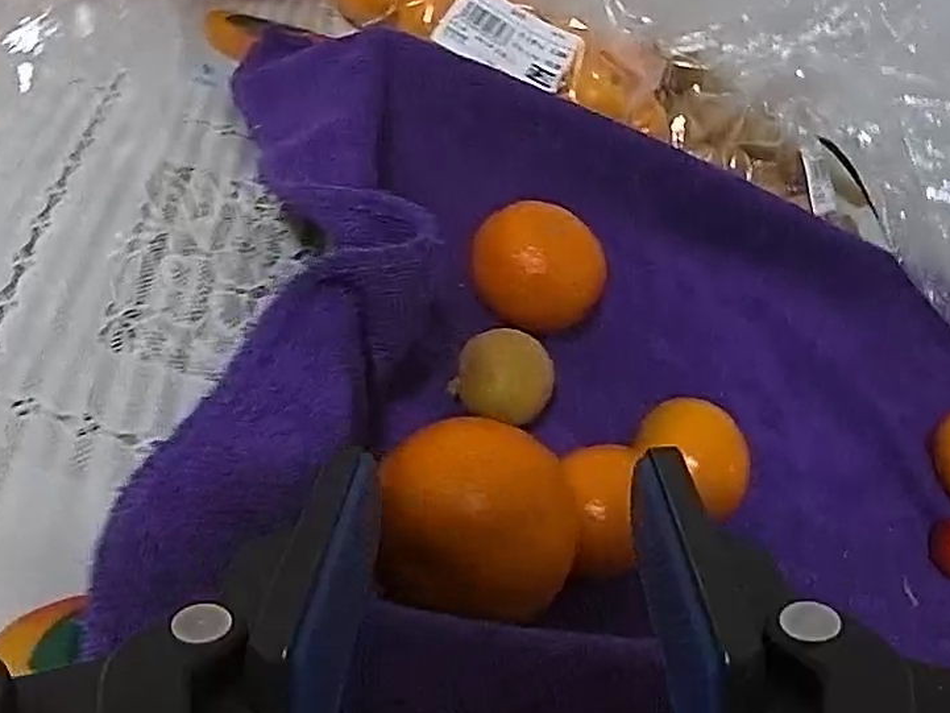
Operator: width of the large orange at <538, 266>? Answer in a sentence.
Robot: The breadth of the large orange at <538, 266> is about 4.0 cm.
Operator: The large orange at <538, 266> vs the purple towel at <706, 332>, which is nearer the lens? Answer in a sentence.
Robot: Of the large orange at <538, 266> and the purple towel at <706, 332>, the one in front from the camera's view is the large orange.
Operator: distance between the purple towel at <706, 332> and the large orange at <538, 266>? Answer in a sentence.
Robot: Measured in 3D, the distance from the purple towel at <706, 332> to the large orange at <538, 266> is 9.6 cm.
